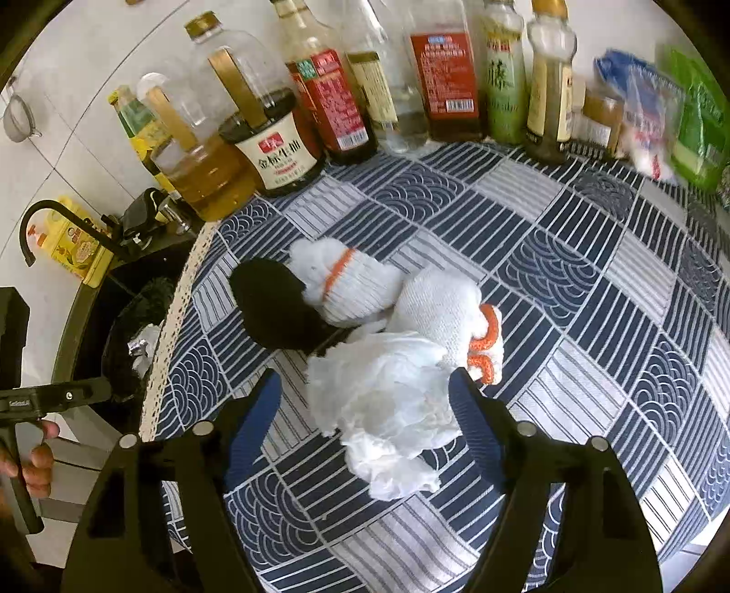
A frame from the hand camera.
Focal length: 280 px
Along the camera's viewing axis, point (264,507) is 16.3 centimeters out.
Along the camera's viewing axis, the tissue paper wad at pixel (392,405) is 12.4 centimeters out.
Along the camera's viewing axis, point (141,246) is 43.5 centimeters out.
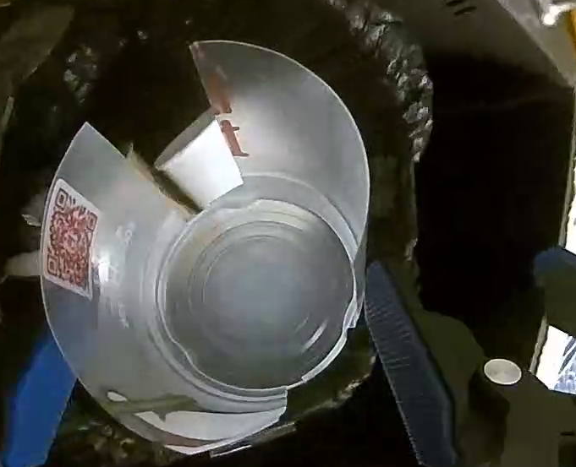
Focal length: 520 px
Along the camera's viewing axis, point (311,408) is 26.1 centimeters out.
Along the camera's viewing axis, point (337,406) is 27.2 centimeters out.
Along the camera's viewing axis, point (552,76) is 30.8 centimeters out.
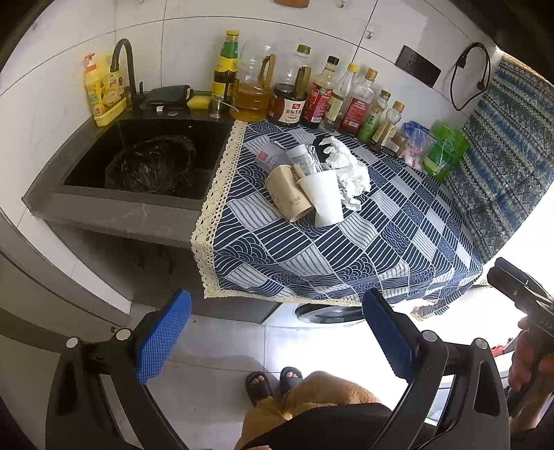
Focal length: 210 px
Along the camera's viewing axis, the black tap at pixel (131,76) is 38.3 centimeters out.
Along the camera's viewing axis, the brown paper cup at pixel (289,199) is 35.4 centimeters out.
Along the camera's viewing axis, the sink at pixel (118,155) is 44.4 centimeters out.
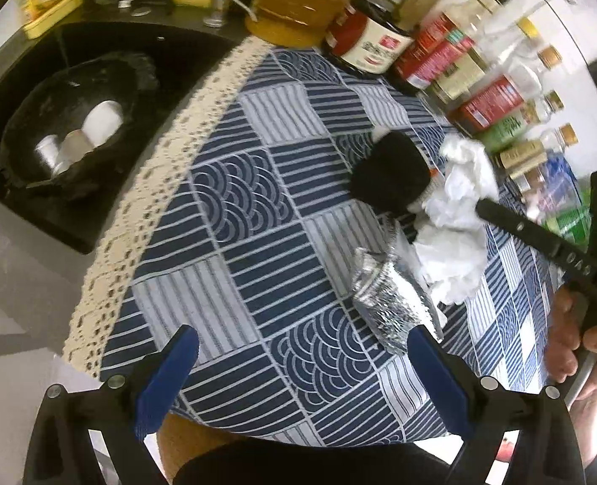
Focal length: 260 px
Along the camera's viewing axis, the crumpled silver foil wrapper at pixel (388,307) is 17.7 centimeters out.
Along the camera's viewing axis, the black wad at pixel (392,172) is 20.1 centimeters out.
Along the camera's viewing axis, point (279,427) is 16.6 centimeters out.
